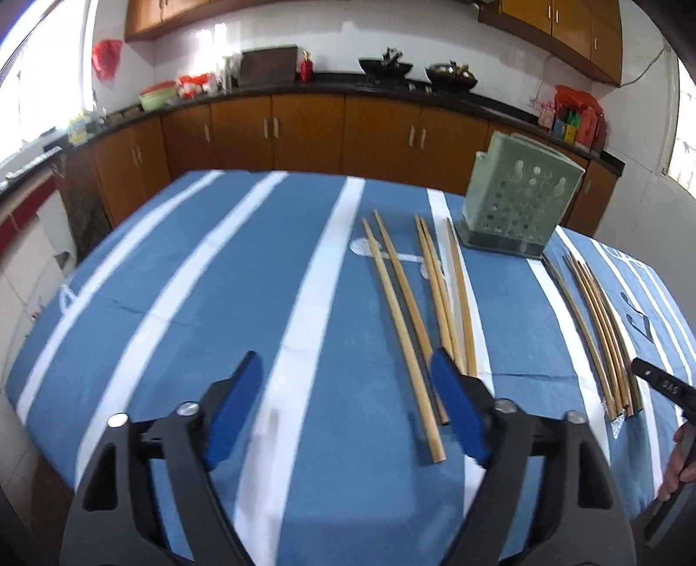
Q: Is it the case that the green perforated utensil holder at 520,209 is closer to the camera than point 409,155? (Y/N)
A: Y
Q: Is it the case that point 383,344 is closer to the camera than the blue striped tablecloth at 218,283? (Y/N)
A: Y
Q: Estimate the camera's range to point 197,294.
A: roughly 21.3 centimetres
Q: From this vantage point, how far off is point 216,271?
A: roughly 23.6 centimetres
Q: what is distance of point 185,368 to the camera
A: roughly 15.9 centimetres
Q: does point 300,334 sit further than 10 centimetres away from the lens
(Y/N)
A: Y
